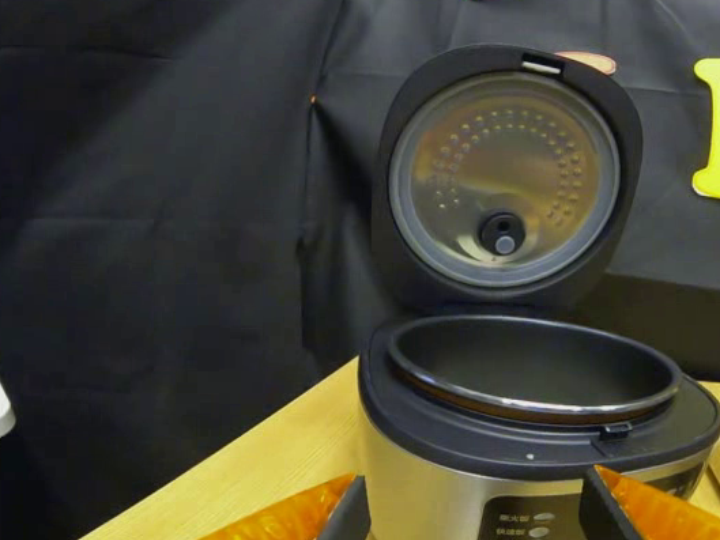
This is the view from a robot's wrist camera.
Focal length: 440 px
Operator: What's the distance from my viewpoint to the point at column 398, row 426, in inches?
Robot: 6.4
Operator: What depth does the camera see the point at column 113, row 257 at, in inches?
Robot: 24.7
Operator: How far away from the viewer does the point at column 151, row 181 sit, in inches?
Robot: 25.6
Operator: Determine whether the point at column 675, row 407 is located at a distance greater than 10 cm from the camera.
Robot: yep
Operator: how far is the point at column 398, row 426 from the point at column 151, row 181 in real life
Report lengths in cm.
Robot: 65.8
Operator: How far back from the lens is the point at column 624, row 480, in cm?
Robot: 10.2
